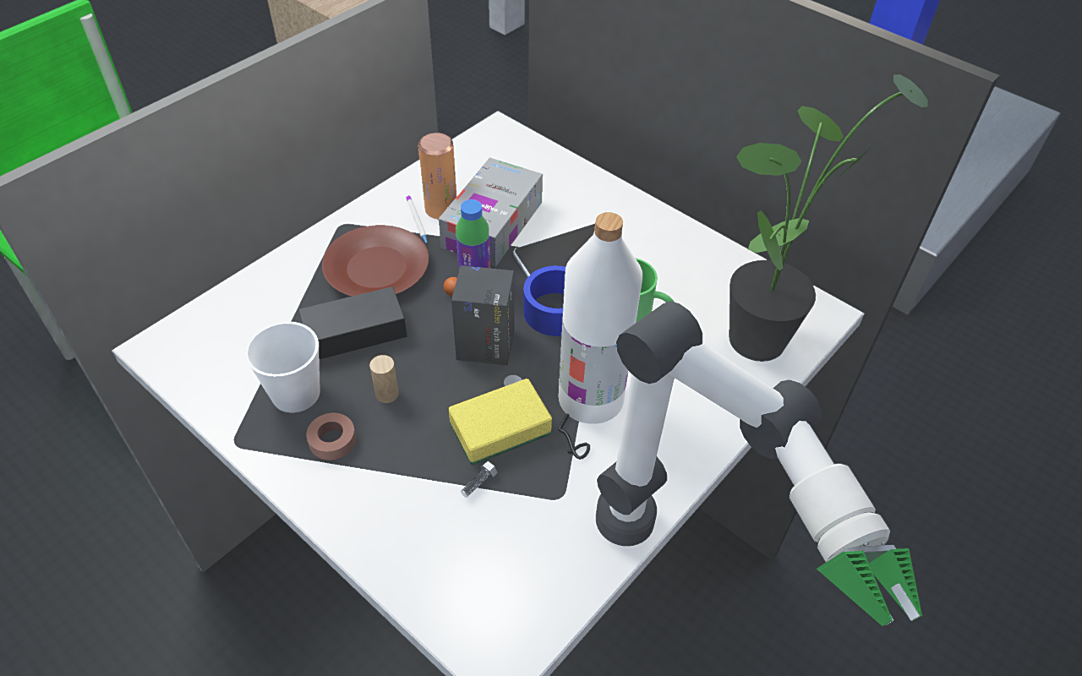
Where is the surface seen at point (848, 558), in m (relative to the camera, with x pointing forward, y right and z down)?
(0.737, 0.255, 0.183)

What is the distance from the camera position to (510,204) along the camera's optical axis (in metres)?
1.351

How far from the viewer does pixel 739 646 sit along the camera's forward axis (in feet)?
6.197

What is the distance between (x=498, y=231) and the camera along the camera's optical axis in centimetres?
131.0

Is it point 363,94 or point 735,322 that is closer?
point 735,322

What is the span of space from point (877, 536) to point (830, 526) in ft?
0.127

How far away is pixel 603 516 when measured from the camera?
103.0 cm

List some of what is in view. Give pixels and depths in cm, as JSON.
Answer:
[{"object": "box", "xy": [500, 203], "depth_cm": 135.2}, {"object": "bottle", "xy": [598, 323], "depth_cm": 101.1}]

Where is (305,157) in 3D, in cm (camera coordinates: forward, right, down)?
(156.2, -41.4, -31.8)

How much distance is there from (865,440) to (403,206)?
4.601 feet

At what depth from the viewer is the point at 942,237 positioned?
94.54 inches

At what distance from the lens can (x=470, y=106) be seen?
10.378ft

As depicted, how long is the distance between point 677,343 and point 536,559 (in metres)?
0.370

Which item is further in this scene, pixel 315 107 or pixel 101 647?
pixel 101 647

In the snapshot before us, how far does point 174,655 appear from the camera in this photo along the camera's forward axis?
1.853 m

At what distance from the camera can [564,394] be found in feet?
3.760

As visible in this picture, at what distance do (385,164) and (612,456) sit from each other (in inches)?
34.37

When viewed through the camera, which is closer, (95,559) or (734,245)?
(734,245)
